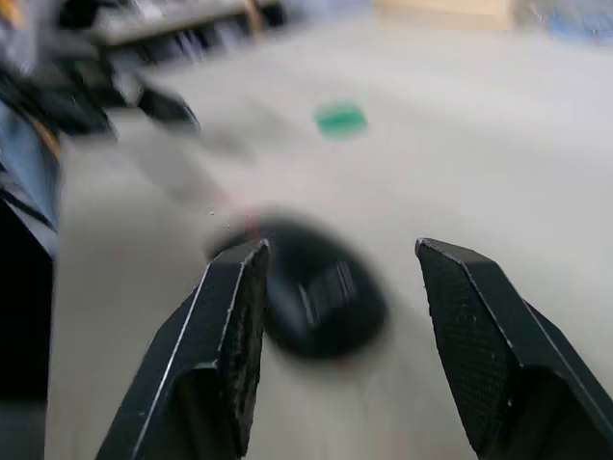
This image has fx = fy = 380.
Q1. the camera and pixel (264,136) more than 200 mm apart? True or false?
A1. True

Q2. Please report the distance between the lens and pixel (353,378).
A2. Around 15.4 cm

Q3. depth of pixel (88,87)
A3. Around 27.1 cm

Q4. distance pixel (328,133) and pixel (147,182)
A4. Around 17.3 cm

